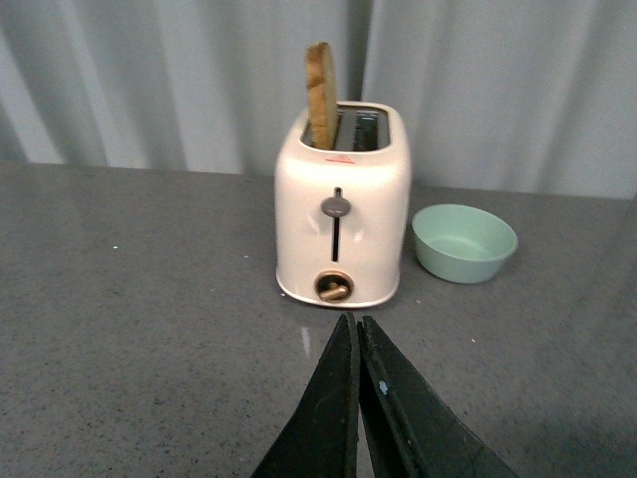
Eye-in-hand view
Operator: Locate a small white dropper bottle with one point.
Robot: I don't see a small white dropper bottle.
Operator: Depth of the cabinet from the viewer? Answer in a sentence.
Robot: I can't answer that: there isn't a cabinet in the photo.
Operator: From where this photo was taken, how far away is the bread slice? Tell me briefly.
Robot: About 36.6 centimeters from the camera.
